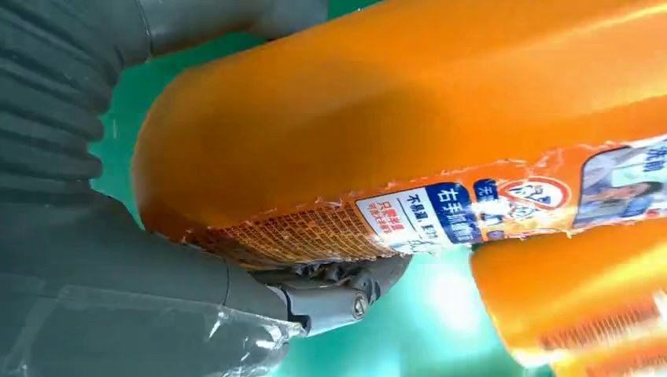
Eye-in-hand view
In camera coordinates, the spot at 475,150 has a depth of 79mm.
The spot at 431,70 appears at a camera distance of 77mm.
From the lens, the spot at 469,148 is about 79mm away.
